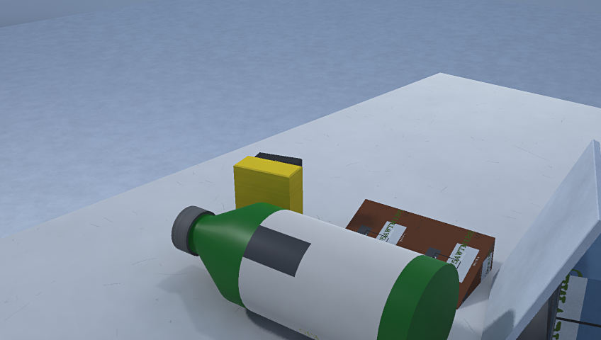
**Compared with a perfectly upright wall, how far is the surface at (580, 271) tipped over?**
90 deg.

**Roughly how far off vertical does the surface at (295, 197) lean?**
0 deg.

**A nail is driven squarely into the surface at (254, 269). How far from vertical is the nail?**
66 deg.

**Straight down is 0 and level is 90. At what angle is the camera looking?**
66 deg.

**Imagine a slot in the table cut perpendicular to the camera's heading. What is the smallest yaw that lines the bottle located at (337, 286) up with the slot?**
36 deg.

